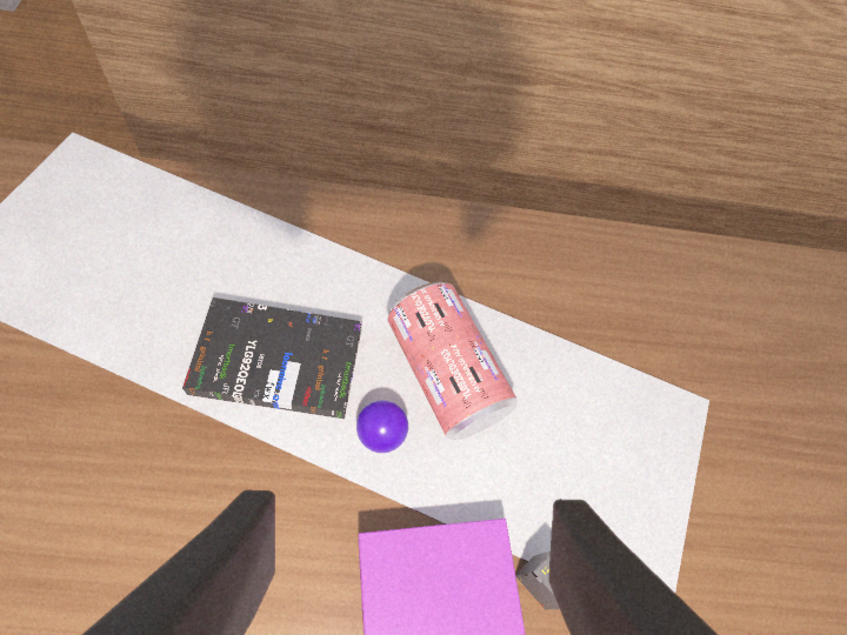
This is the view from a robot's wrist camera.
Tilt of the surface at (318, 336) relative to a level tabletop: 0°
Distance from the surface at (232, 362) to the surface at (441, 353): 17.6 cm
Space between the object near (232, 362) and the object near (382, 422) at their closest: 1.2 cm
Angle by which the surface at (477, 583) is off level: 0°
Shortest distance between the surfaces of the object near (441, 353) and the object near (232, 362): 2.4 cm
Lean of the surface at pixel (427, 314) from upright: 73°
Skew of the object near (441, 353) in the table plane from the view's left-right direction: 64°
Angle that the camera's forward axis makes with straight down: 28°
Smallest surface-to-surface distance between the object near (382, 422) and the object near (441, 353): 2.1 cm
